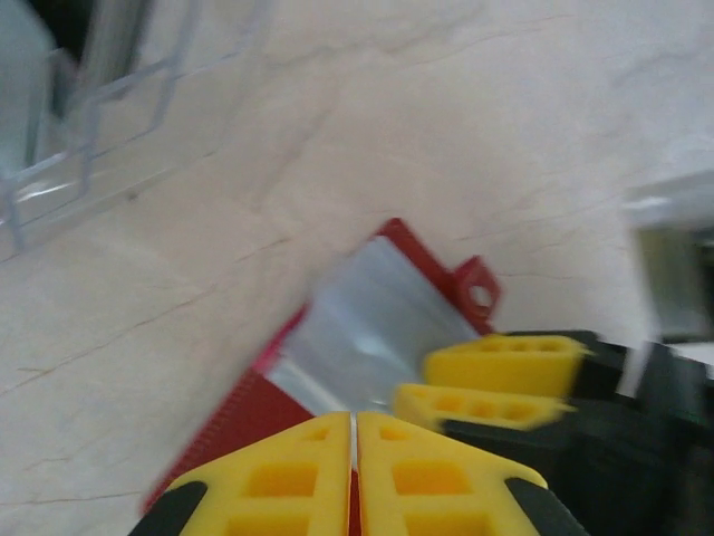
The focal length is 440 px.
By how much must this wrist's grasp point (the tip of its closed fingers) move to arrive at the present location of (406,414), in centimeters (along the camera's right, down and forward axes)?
(1.9, 1.7, 6.4)

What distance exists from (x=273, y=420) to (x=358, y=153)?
0.126 metres

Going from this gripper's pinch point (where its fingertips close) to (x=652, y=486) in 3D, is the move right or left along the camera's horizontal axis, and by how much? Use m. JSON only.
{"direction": "right", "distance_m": 0.073}

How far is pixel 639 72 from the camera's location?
1.075ft

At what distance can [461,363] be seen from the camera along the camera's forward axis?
18.3cm

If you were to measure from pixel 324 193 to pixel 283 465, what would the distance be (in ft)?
0.474

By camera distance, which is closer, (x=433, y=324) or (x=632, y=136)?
(x=433, y=324)

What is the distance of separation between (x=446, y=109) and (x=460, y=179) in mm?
40

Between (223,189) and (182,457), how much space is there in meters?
0.103

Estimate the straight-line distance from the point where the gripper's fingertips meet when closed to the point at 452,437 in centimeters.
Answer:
5.0

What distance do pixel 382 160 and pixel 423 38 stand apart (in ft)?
0.270

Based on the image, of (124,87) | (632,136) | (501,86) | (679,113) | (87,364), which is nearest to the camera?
(87,364)

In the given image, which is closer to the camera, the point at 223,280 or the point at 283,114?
the point at 223,280

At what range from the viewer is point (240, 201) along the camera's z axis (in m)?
0.182

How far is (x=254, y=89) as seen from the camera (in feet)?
0.633

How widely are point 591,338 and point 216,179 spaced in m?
0.162

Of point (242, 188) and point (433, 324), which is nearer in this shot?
point (242, 188)

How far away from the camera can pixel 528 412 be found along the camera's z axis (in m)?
0.133

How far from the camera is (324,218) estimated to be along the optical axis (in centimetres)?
19.6

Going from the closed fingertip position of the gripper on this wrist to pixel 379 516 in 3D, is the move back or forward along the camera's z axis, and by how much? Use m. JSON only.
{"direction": "back", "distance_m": 0.038}

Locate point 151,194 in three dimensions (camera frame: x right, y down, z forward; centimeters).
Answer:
(-7.7, -2.9, 16.7)

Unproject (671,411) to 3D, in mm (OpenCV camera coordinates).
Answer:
(92, 41, 124)

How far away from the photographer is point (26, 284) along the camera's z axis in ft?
0.478

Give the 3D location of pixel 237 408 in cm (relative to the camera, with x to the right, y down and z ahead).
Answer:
(-4.3, 5.3, 16.7)

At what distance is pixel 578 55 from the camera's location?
0.980 feet

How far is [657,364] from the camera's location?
0.146 meters

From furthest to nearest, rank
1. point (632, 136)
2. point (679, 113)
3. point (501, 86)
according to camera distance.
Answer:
1. point (679, 113)
2. point (632, 136)
3. point (501, 86)
